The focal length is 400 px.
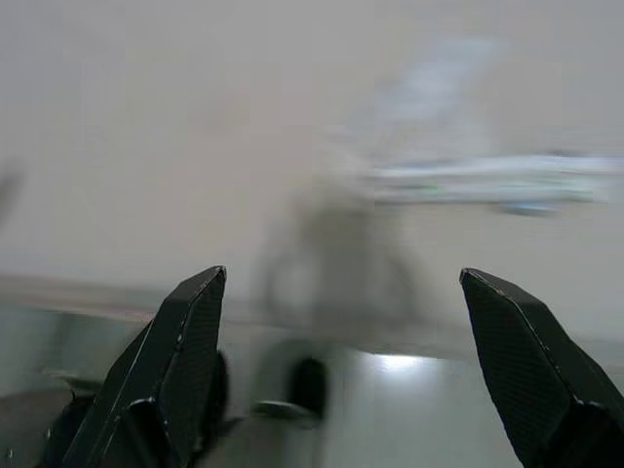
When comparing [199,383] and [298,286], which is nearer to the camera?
[199,383]

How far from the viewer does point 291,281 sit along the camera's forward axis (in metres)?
0.218

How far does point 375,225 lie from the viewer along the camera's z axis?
0.217 meters

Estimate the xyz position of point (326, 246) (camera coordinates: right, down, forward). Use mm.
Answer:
(8, 10, 219)

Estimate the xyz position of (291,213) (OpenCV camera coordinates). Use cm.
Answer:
(-1.2, -0.9, 22.5)

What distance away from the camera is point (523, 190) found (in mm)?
211

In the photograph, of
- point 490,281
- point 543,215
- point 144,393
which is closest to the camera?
point 144,393

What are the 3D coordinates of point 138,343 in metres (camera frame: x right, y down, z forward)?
(-0.033, 0.022, 0.074)

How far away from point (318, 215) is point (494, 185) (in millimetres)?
98

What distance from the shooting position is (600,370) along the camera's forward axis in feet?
0.230

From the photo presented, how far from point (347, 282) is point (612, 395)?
0.153 meters

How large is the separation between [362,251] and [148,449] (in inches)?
6.30

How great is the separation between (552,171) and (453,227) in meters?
0.061

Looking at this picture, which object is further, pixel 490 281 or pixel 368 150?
pixel 368 150

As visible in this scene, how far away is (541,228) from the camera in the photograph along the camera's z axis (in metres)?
0.206

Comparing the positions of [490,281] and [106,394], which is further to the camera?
[490,281]

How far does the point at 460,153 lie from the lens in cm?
21.9

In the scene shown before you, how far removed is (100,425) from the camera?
0.200ft

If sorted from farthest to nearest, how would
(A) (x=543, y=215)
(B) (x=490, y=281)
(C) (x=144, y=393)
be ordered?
(A) (x=543, y=215), (B) (x=490, y=281), (C) (x=144, y=393)

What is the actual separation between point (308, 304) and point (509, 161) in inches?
5.33

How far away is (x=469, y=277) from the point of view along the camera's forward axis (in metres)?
0.106

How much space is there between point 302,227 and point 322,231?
11 mm

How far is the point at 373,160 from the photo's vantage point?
8.84 inches
